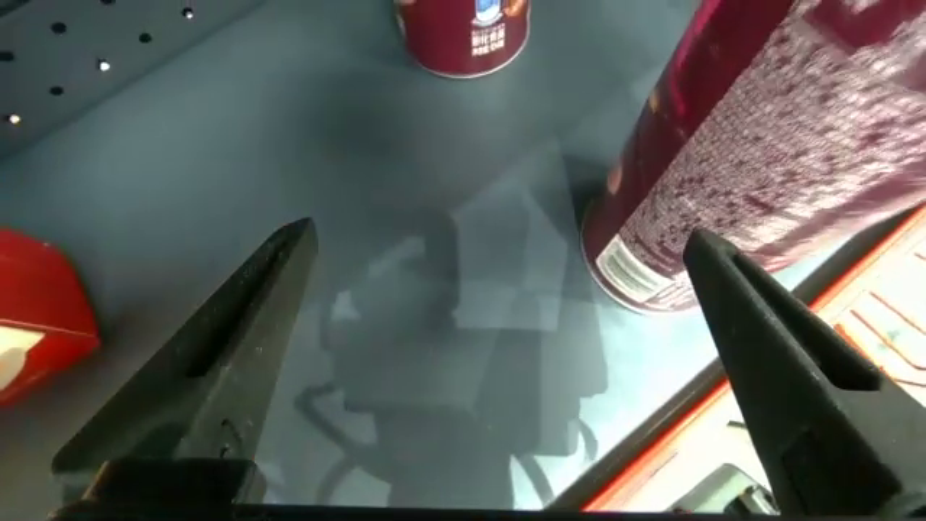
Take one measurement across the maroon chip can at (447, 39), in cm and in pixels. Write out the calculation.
True span ≈ 6.0 cm
Edge pixels: (405, 39), (525, 39)
Apparent span = 525 − 405 = 120 px
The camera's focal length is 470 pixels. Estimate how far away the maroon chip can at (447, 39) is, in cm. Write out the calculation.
Distance from the camera = focal length × true span / apparent span = 470 × 6.0 / 120 = 23.5 cm
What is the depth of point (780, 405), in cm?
8.7
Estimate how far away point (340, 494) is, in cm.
19.0
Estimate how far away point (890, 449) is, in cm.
6.7
